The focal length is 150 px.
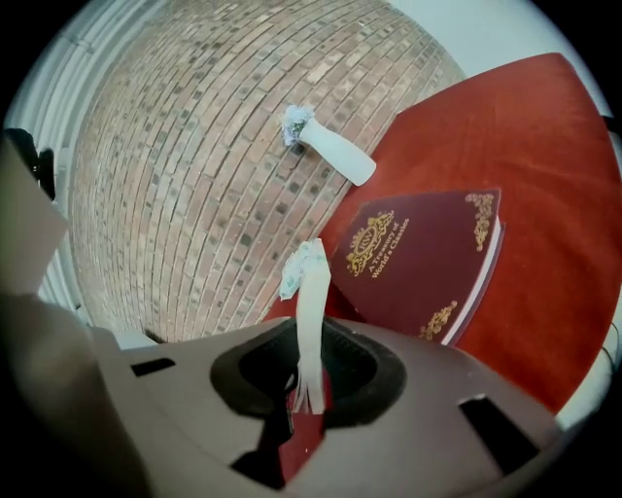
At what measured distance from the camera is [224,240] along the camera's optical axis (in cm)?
52.0

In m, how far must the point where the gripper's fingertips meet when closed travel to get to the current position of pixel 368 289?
0.093

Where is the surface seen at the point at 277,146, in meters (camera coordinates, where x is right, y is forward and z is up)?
(-0.111, 0.437, 0.340)

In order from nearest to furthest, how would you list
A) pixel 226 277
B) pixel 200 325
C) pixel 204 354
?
1. pixel 204 354
2. pixel 226 277
3. pixel 200 325

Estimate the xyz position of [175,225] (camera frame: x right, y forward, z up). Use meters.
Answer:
(-0.543, 0.468, 0.087)

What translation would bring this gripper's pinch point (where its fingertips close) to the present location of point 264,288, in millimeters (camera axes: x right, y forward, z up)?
(-189, 503, -128)

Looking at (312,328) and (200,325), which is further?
(200,325)

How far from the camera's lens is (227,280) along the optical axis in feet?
1.893

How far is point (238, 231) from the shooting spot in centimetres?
51.6

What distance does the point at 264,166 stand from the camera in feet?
1.494

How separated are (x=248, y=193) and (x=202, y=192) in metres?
0.178

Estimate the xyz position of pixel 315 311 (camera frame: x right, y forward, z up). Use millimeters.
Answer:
(4, 99, -46)

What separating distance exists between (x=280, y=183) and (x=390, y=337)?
0.513m

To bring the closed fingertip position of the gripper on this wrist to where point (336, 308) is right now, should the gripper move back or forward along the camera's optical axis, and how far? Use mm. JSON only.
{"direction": "forward", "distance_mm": 146}

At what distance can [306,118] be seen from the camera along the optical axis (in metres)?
0.312

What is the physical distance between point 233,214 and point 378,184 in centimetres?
48.0

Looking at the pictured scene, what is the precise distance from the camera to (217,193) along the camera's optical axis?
459 mm

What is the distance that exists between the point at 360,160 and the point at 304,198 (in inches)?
8.87

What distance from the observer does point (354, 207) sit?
40.0 cm

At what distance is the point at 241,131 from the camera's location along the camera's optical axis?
40.1 centimetres

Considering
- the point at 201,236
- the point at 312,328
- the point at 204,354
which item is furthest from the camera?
the point at 201,236

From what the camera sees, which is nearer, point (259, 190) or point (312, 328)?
point (312, 328)

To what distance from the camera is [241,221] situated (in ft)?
1.659

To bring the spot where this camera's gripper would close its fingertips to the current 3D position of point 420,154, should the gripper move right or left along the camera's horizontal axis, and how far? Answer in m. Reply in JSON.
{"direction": "right", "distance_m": 0.237}

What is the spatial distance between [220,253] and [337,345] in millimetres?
587

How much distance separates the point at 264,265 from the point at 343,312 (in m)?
0.420
